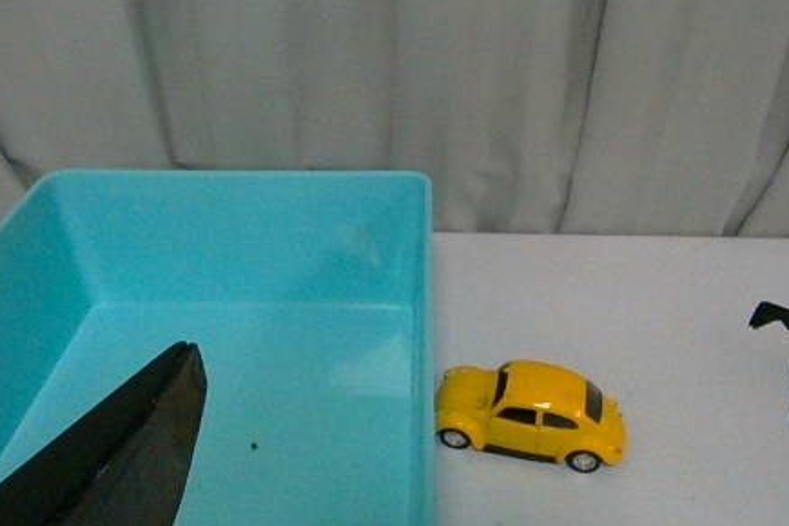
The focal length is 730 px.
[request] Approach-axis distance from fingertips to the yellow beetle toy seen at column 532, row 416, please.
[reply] Approx. 19.3 centimeters.
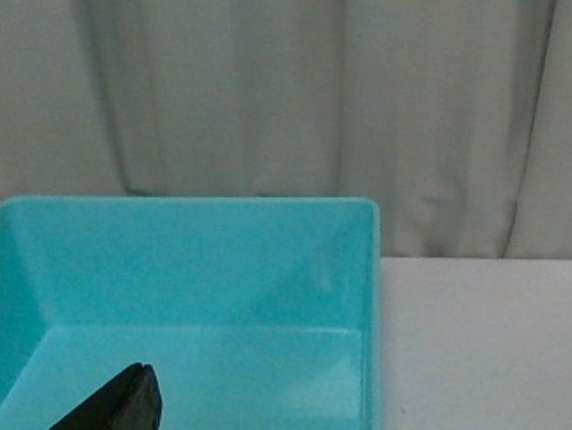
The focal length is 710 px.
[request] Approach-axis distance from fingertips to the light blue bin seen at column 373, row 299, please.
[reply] Approx. 23.1 centimeters.
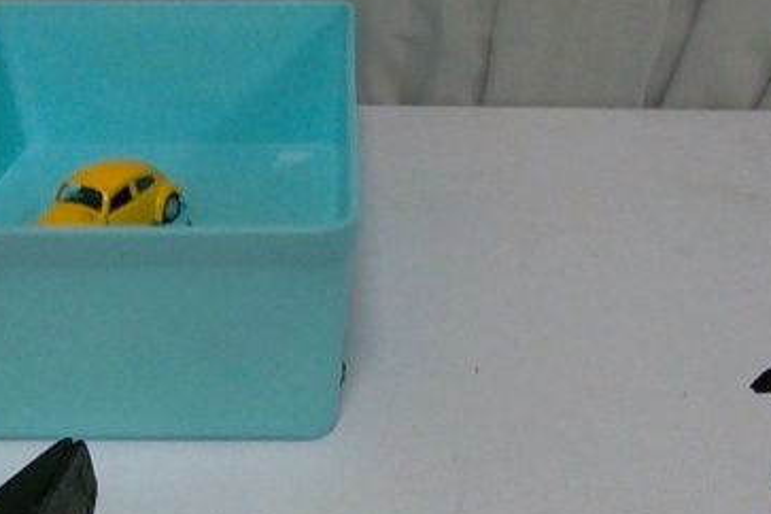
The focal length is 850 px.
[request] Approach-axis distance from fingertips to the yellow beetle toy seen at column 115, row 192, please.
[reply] Approx. 36.7 centimeters.
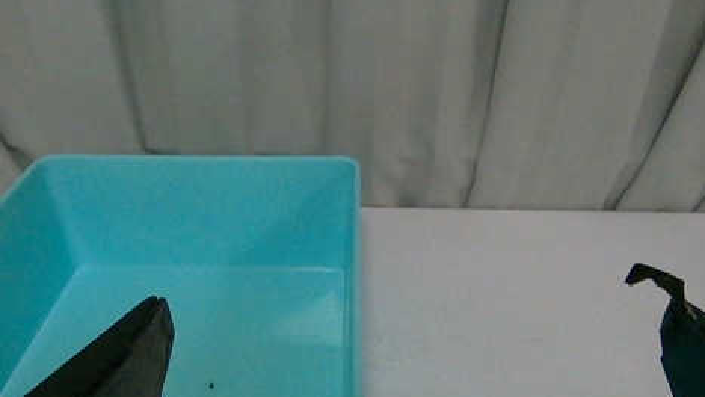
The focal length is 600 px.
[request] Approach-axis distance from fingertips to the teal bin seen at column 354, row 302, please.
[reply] Approx. 18.1 centimeters.
